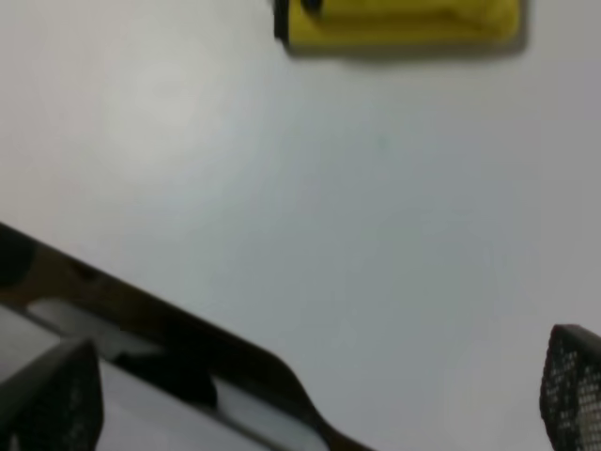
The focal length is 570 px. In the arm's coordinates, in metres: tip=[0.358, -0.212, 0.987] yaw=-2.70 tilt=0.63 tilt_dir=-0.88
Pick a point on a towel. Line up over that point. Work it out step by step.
Towel: at (404, 21)
Going straight down, the gripper lands at: (363, 353)
Error right in the image ≈ 0.033 m
Error up in the image ≈ 0.213 m
Image right, in the arm's axes = (cos(yaw), sin(yaw)) = (cos(-2.70), sin(-2.70)) = (-0.904, -0.427)
Image up, in the arm's axes = (-sin(yaw), cos(yaw)) = (0.427, -0.904)
Move = error right × image right + error up × image up = 0.033 × (-0.904, -0.427) + 0.213 × (0.427, -0.904) = (0.061, -0.207) m
Target = tip + move = (0.358, -0.212) + (0.061, -0.207) = (0.419, -0.419) m
Distance to move = √(0.061² + (-0.207)²) = 0.216 m
Lined up to begin with (within 0.02 m)? 0.216 ≥ 0.02, so no
